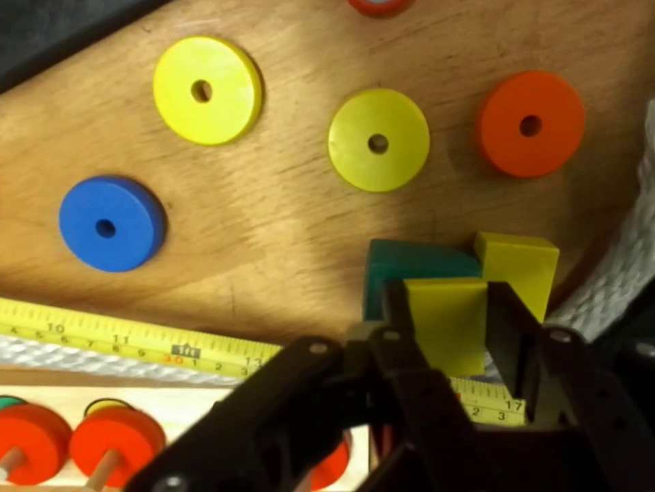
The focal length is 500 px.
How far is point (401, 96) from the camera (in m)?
0.172
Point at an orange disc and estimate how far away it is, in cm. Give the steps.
Pixel: (532, 117)
Opposite edges: (493, 91), (570, 157)
Size in the image = sqrt((570 - 493)**2 + (157 - 91)**2) = 101 px
Real size ~ 3.6 cm
Depth = focal length * real size / size in the image = 500 * 3.6 / 101 = 17.8 cm
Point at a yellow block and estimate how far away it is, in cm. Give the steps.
Pixel: (516, 257)
Opposite edges: (482, 266), (552, 282)
Size in the image = sqrt((552 - 482)**2 + (282 - 266)**2) = 72 px
Real size ~ 2.6 cm
Depth = focal length * real size / size in the image = 500 * 2.6 / 72 = 18.1 cm
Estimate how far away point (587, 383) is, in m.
0.100
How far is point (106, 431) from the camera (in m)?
0.208
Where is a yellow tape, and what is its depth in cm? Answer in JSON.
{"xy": [226, 356], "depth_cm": 18.9}
